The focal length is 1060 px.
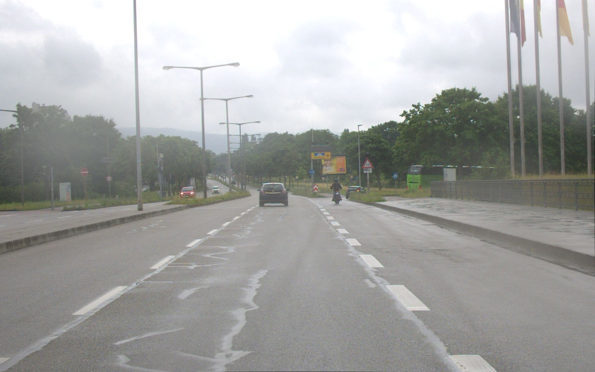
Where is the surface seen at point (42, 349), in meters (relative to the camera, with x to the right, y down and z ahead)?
(-2.14, 1.40, 8.96)

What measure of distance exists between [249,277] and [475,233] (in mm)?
12957

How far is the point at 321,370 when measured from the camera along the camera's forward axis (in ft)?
26.0

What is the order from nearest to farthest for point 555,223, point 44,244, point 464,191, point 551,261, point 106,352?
point 106,352 < point 551,261 < point 44,244 < point 555,223 < point 464,191

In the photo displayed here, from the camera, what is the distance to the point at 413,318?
10806 millimetres

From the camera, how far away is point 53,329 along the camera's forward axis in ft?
33.4

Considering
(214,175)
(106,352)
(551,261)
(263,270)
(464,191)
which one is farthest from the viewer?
(214,175)

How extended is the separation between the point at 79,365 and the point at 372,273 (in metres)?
8.29

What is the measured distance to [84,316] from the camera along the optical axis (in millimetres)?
11053

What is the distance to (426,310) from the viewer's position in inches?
455

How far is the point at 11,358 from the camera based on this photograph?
8.50 meters

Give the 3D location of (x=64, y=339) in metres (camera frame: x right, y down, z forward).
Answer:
(-2.07, 1.40, 9.54)

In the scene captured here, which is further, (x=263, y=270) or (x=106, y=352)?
(x=263, y=270)

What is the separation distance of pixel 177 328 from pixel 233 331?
1.77 ft

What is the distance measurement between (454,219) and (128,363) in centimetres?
2579

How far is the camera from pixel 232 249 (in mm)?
21548

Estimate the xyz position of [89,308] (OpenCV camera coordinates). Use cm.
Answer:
(-233, 142, 1202)

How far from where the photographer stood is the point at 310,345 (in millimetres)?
8872

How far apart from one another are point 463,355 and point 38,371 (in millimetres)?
3329

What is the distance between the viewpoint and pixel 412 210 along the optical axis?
45.7 metres

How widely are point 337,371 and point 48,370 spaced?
7.18 ft

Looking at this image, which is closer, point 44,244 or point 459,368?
point 459,368

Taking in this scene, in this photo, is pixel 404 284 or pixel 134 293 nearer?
pixel 134 293
